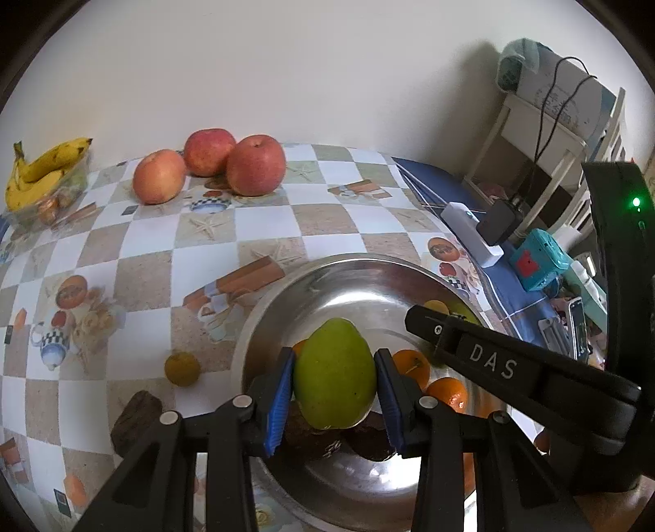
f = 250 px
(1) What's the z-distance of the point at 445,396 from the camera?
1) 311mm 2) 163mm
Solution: 2
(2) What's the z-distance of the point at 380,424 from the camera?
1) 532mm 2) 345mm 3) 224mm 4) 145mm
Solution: 4
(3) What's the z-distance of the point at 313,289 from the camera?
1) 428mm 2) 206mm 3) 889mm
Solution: 2
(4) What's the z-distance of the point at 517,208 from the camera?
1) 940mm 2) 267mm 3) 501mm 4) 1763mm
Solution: 2
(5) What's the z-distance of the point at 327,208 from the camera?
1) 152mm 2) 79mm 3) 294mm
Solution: 3
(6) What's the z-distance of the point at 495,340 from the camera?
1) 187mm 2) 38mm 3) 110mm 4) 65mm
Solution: 4
